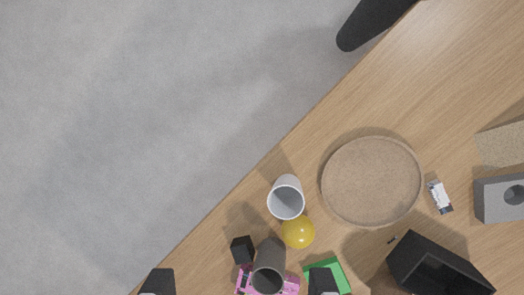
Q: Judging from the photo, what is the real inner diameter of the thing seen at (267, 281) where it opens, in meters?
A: 0.049 meters
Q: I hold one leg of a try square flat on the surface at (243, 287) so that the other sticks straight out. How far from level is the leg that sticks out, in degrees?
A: 90 degrees
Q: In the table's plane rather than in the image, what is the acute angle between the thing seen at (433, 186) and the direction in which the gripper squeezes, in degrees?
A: 61 degrees
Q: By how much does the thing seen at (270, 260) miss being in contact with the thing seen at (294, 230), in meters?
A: 0.018 meters
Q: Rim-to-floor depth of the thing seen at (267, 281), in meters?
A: 0.081 meters
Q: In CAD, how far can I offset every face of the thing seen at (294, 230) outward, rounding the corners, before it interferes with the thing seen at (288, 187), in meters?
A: 0.018 meters
